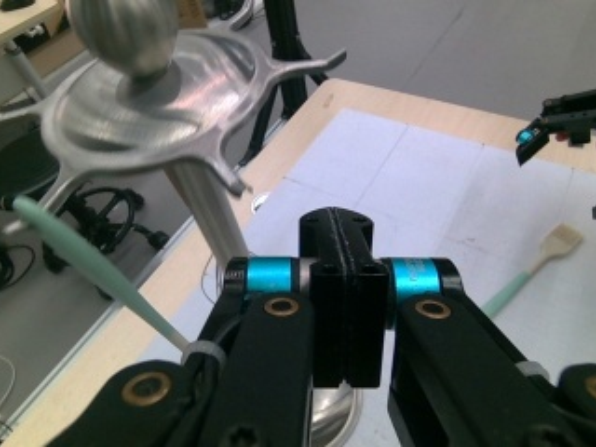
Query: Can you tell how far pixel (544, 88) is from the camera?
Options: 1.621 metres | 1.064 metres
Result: 1.621 metres
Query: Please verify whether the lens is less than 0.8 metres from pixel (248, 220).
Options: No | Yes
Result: Yes
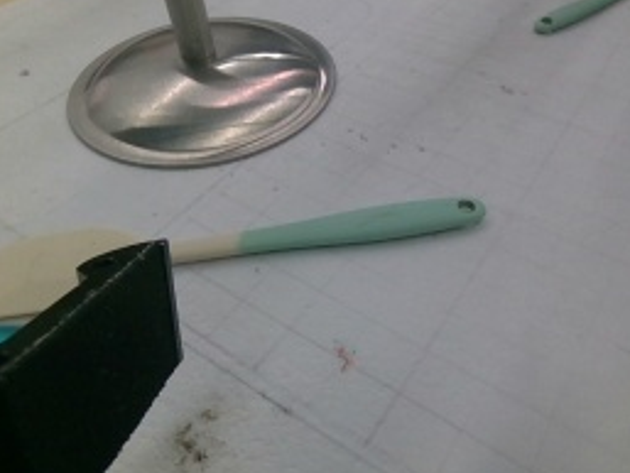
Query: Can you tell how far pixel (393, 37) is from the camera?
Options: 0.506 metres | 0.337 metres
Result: 0.337 metres
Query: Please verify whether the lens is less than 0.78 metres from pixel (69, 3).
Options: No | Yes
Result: Yes
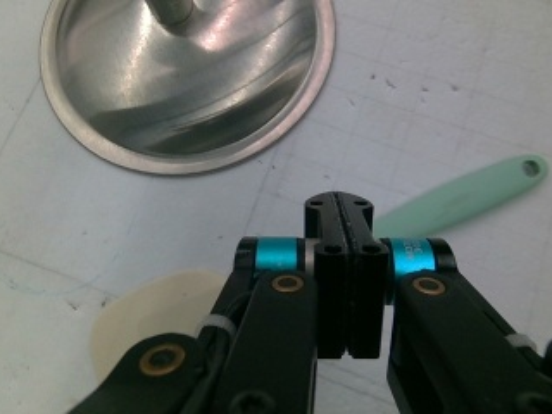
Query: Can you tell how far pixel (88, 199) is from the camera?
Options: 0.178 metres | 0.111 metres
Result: 0.178 metres
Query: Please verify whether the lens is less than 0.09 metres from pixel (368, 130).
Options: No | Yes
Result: No
